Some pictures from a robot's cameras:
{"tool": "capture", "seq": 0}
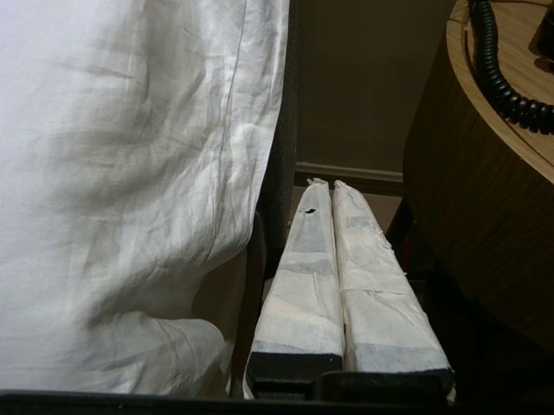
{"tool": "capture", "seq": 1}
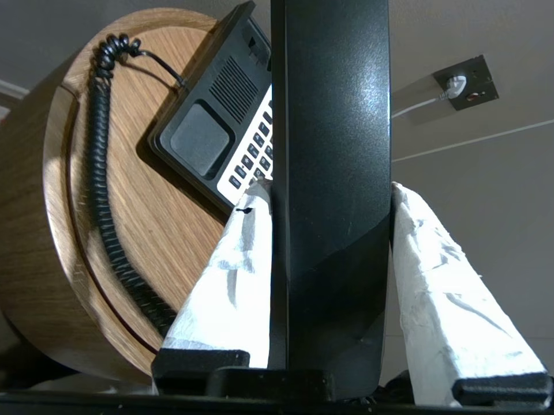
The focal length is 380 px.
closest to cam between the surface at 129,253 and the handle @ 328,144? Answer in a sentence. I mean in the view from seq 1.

Comparing the surface at 129,253 with the handle @ 328,144, the nearer to the camera is the handle @ 328,144.

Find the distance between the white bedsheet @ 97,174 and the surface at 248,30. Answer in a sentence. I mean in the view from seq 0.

The surface at 248,30 lies at a distance from the white bedsheet @ 97,174 of about 15.1 cm.

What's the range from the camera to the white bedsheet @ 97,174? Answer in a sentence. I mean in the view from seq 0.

The camera depth at the white bedsheet @ 97,174 is 17.7 cm.

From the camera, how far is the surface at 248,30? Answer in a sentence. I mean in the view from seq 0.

The surface at 248,30 has a depth from the camera of 26.2 cm.

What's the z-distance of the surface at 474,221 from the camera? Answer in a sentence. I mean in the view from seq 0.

The surface at 474,221 appears at a camera distance of 29.1 cm.

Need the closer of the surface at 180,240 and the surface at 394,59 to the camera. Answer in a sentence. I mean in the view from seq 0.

Of the surface at 180,240 and the surface at 394,59, nearest the camera position is the surface at 180,240.

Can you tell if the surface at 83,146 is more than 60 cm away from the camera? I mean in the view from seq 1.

nope

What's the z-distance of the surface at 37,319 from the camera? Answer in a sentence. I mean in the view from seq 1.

The surface at 37,319 sits 31.1 cm from the camera.

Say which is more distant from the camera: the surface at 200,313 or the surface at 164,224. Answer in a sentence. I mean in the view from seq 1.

From the camera's viewpoint, the farther of the surface at 200,313 and the surface at 164,224 is the surface at 164,224.

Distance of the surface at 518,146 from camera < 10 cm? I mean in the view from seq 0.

nope

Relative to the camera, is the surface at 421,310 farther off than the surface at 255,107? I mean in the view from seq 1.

nope

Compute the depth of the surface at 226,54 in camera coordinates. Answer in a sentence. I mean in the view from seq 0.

The estimated depth of the surface at 226,54 from the camera is 26.5 cm.

